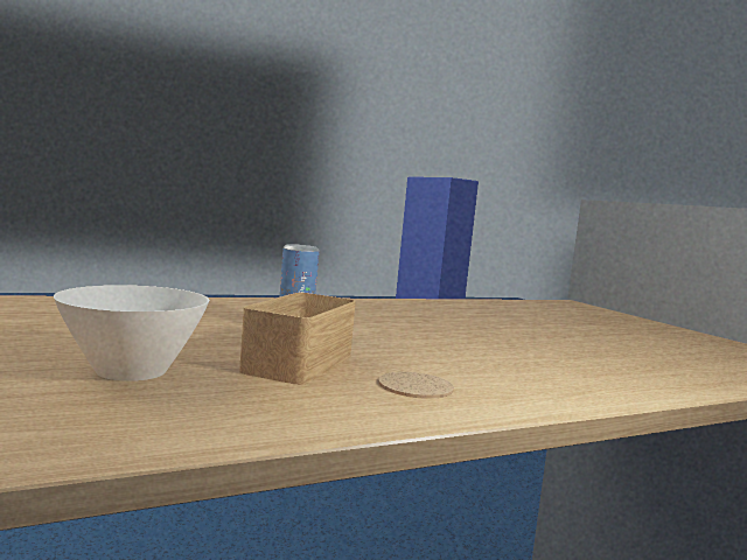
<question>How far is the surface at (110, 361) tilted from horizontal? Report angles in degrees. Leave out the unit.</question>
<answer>60</answer>
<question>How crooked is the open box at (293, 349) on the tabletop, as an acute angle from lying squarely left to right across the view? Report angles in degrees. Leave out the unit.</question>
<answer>72</answer>
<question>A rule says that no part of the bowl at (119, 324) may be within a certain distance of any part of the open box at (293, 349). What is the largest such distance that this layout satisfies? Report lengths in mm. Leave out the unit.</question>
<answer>39</answer>
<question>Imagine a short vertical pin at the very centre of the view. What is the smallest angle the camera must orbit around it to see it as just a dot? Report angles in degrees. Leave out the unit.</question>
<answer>83</answer>
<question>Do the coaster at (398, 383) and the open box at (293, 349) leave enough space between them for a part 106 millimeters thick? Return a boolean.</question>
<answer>False</answer>
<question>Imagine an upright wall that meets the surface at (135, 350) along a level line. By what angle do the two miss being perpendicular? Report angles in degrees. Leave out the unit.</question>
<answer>61</answer>
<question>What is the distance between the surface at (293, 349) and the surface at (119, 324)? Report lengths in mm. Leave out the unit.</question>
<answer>181</answer>
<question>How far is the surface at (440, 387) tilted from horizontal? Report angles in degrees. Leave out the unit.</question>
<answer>1</answer>
